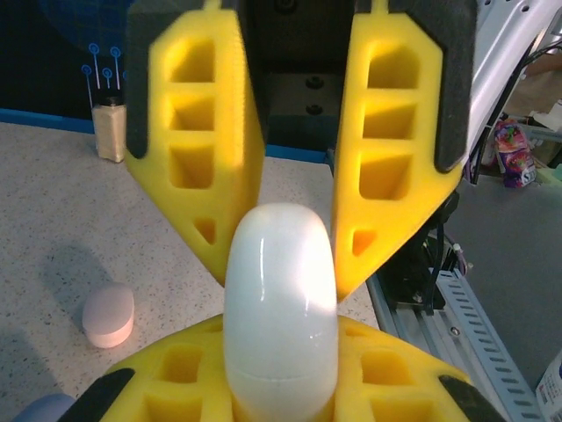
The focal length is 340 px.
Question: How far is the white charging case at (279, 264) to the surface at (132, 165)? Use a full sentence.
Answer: The distance separating the white charging case at (279, 264) and the surface at (132, 165) is roughly 4.3 centimeters.

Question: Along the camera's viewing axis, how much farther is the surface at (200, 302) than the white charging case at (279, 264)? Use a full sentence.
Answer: Behind the white charging case at (279, 264), at a greater camera distance, sits the surface at (200, 302), by 29.2 centimeters.

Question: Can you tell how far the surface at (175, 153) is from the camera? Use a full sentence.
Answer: The distance from the camera to the surface at (175, 153) is 7.8 centimeters.

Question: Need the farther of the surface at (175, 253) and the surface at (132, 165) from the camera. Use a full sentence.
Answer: Between the surface at (175, 253) and the surface at (132, 165), the greater distance from the camera belongs to the surface at (175, 253).

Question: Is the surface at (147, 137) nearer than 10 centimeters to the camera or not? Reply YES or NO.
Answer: YES

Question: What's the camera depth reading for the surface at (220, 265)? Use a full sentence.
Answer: In this image, the depth of the surface at (220, 265) is roughly 7.5 centimeters.

